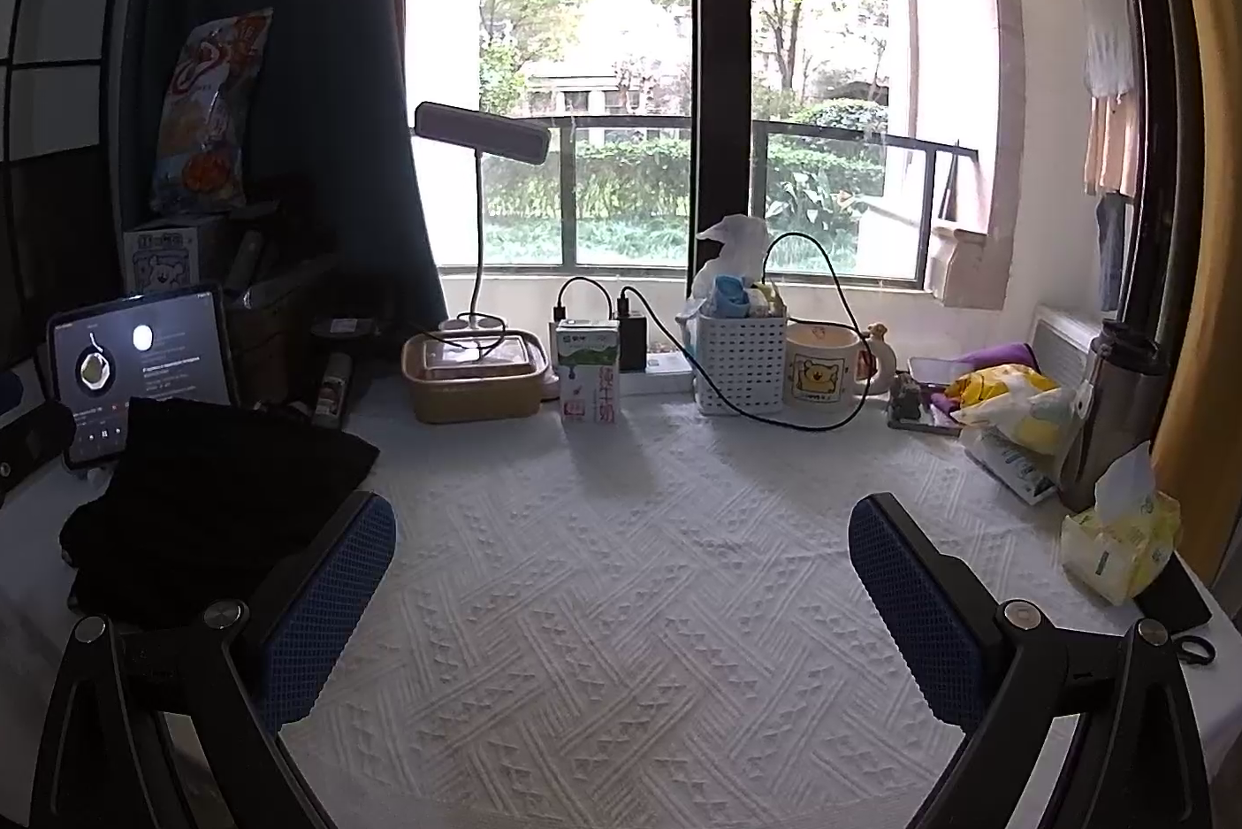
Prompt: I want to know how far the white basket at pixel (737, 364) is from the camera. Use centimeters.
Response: 57.6 cm.

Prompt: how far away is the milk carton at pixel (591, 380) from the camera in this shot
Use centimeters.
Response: 57.1 cm.

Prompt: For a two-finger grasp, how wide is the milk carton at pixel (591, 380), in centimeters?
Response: 6.5 cm.

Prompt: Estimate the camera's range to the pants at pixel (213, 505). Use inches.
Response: 12.4 in.

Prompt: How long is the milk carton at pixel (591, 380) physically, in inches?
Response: 4.3 in.

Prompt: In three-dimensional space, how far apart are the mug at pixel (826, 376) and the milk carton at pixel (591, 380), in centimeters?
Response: 25.8 cm.

